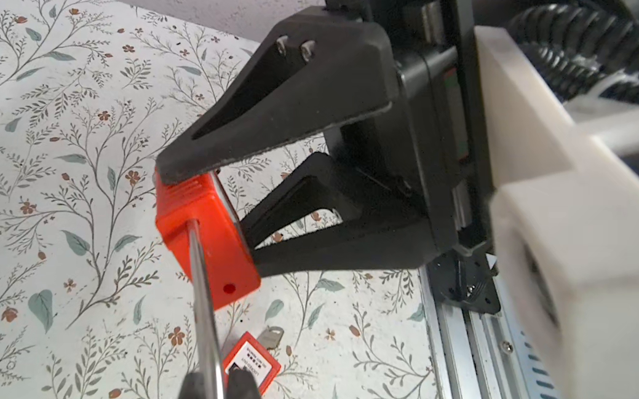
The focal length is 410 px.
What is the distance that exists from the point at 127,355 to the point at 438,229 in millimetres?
277

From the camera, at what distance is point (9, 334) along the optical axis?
0.290 metres

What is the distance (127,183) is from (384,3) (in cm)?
34.8

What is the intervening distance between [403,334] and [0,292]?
367mm

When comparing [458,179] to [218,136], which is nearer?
[218,136]

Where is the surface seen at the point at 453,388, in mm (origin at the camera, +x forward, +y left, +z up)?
(437, -113, -159)

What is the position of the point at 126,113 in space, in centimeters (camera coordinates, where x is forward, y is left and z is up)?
(45.2, 23.1, 9.6)

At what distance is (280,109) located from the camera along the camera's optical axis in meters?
0.128

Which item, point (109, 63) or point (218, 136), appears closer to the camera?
point (218, 136)

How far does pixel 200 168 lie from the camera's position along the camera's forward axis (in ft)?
0.431

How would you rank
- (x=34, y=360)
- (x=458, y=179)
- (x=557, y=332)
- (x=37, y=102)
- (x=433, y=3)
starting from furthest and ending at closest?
(x=37, y=102) → (x=34, y=360) → (x=458, y=179) → (x=433, y=3) → (x=557, y=332)

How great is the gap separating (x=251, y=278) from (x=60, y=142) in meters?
0.371

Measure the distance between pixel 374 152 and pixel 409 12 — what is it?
0.052 m

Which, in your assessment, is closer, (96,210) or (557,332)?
(557,332)

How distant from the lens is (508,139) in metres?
0.132

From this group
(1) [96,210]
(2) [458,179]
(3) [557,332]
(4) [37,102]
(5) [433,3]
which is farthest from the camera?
(4) [37,102]

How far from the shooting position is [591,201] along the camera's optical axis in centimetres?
8.8

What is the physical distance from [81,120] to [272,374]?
0.322m

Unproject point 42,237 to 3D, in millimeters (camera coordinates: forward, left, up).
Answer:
(337, 254, -35)

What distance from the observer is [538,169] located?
115mm

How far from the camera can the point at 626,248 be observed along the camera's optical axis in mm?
80

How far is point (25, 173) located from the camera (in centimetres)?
36.1

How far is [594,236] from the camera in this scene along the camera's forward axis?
0.083m
